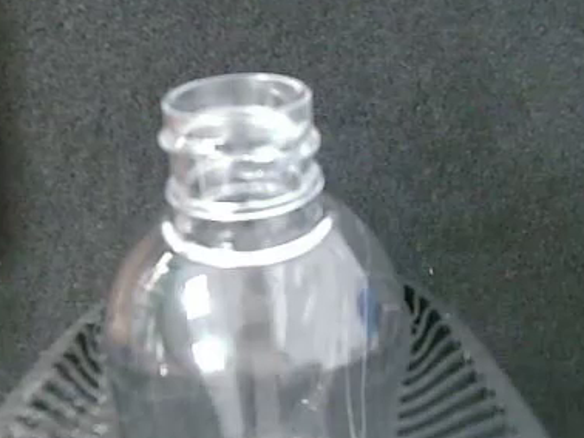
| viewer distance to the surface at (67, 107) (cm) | 18.8 |
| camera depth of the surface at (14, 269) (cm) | 17.9 |
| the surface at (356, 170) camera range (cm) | 17.8 |
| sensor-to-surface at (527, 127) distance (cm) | 17.7 |
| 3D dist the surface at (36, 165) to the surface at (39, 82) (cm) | 2.4 |
